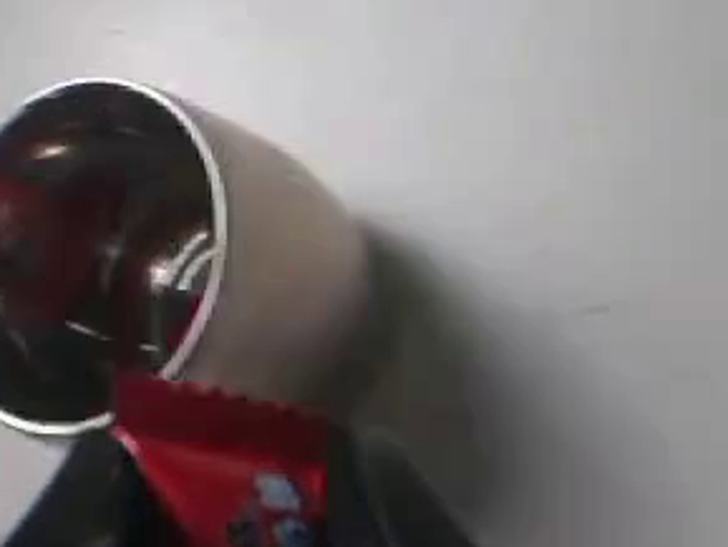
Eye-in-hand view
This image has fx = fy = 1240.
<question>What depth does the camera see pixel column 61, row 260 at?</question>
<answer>Depth: 257 millimeters.</answer>
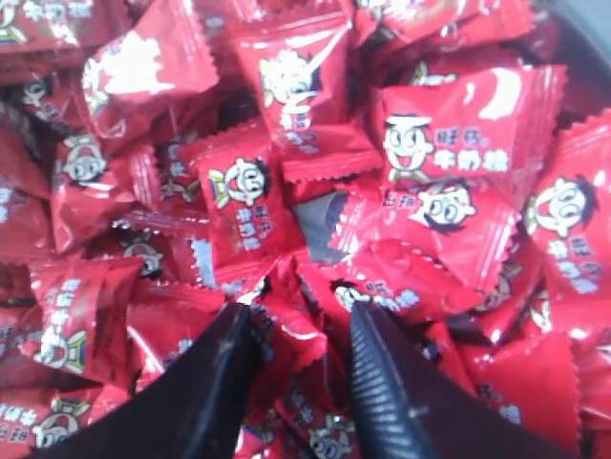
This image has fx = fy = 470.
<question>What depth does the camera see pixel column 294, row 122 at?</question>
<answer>Depth: 107 millimeters.</answer>
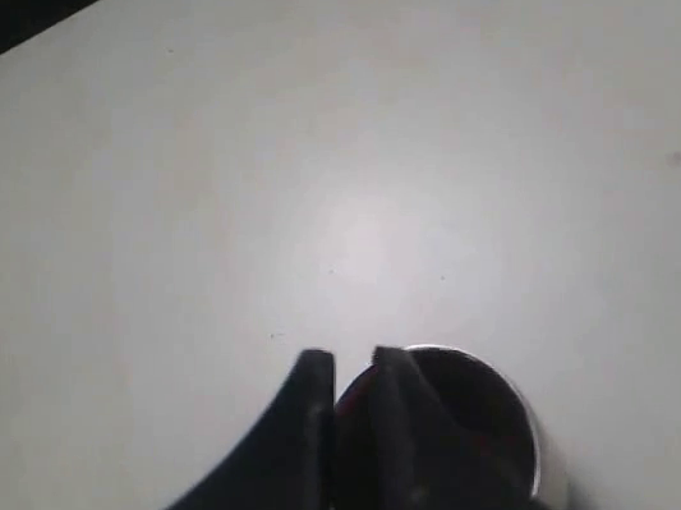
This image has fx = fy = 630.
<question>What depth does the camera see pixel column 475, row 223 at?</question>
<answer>Depth: 306 millimeters.</answer>
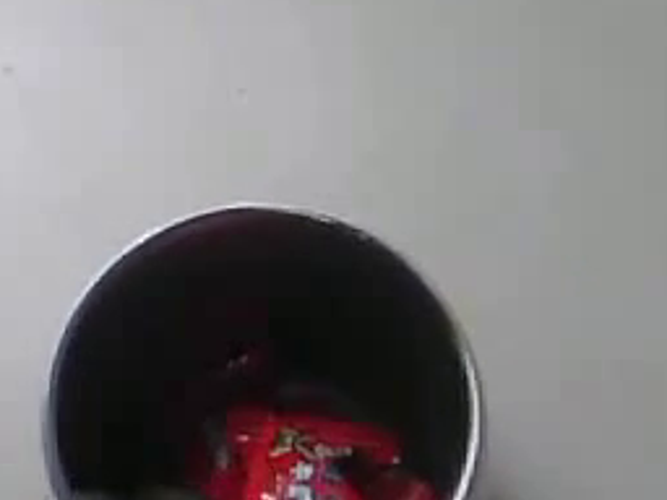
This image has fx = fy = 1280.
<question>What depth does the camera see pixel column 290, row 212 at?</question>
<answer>Depth: 202 millimeters.</answer>
